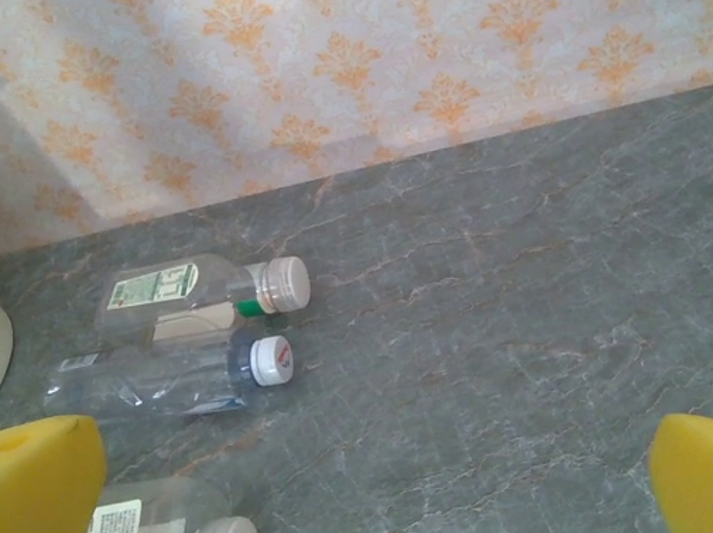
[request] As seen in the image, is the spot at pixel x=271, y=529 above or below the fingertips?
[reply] Below.
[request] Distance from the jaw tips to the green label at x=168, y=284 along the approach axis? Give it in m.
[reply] 0.289 m.
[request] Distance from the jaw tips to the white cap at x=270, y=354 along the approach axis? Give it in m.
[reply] 0.226 m.
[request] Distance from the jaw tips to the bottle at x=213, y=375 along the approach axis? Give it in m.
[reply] 0.220 m.
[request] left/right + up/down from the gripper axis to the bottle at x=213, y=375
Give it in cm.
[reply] 10.7 cm left, then 17.3 cm down.
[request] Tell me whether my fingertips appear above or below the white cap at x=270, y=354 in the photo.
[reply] Below.
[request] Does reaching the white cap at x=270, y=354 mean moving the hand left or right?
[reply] Left.
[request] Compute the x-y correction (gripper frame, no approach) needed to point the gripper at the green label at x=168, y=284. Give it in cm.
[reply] 15.6 cm left, then 14.4 cm down.
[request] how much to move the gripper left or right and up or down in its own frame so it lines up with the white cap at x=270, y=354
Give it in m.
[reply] 0.070 m left, then 0.161 m down.
